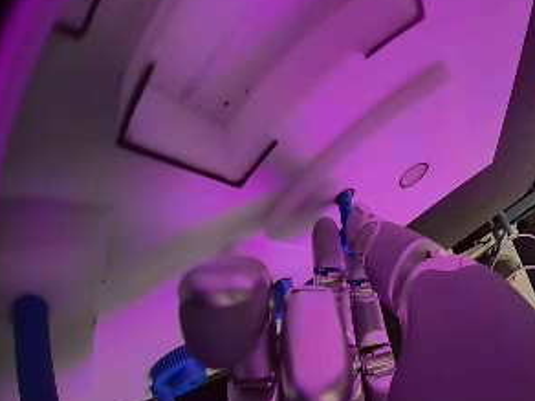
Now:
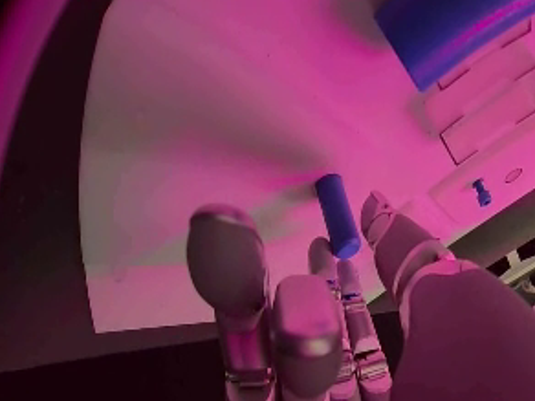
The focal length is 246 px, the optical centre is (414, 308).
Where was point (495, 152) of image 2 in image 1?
[365, 138]
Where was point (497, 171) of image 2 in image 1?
[382, 170]
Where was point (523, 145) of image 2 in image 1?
[423, 122]
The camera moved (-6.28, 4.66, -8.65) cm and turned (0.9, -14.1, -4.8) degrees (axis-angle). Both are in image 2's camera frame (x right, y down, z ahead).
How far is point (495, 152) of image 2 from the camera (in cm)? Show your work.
Same point in image 1: (365, 138)
Lens distortion: too large to triangulate
Estimated depth ≈ 19.4 cm
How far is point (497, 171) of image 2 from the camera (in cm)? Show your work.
Same point in image 1: (382, 170)
Lens distortion: too large to triangulate
Estimated depth ≈ 22.4 cm
